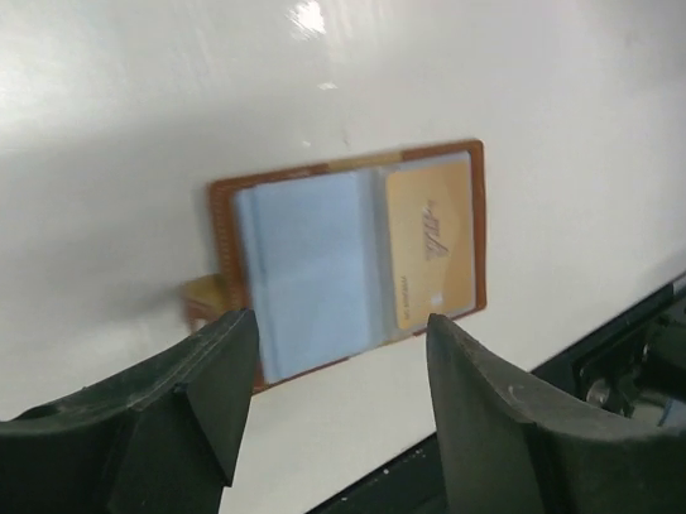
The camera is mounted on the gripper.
How far from the yellow card seen at (428,248) is the card holder seen at (350,262)? Report lengths in mm.
48 millimeters

How far are point (134,326) and point (385,210) from each other? Report lengths in mm.
129 millimeters

Now find how far point (455,150) is from point (80,92). Report lengths in mm.
181 millimeters

